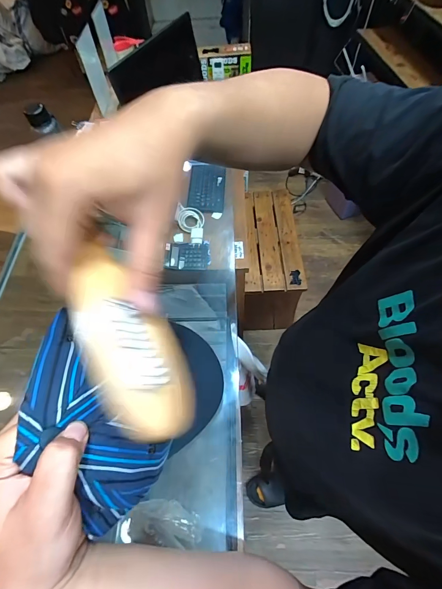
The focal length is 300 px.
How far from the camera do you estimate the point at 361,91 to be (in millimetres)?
329

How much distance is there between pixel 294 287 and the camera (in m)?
1.314

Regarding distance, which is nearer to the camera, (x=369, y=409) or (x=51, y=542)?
(x=51, y=542)

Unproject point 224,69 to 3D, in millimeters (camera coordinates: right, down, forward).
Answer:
(16, -990, 1343)

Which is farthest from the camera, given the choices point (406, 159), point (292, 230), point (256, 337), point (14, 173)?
point (256, 337)

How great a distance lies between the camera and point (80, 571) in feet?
0.730

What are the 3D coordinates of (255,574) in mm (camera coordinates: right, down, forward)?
(32, 255, 277)

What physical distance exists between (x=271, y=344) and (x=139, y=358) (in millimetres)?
1590

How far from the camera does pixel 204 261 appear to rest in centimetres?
103.1

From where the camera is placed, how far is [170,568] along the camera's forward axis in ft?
0.833

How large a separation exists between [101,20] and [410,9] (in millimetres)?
1280

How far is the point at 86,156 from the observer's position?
186mm

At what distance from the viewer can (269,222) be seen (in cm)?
150.9

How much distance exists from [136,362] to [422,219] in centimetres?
28.3

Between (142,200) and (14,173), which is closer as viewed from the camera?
(142,200)

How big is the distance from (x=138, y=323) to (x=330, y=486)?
32.2 centimetres

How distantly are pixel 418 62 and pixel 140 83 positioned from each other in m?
1.193

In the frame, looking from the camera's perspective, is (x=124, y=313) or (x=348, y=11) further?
(x=348, y=11)

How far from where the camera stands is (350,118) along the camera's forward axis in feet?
1.068

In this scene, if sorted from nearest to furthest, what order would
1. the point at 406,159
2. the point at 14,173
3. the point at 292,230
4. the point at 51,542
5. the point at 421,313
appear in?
the point at 51,542
the point at 14,173
the point at 421,313
the point at 406,159
the point at 292,230

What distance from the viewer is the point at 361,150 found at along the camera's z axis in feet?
1.030

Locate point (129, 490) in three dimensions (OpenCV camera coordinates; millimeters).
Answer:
(-72, 156, 242)

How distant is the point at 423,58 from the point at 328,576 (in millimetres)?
2159
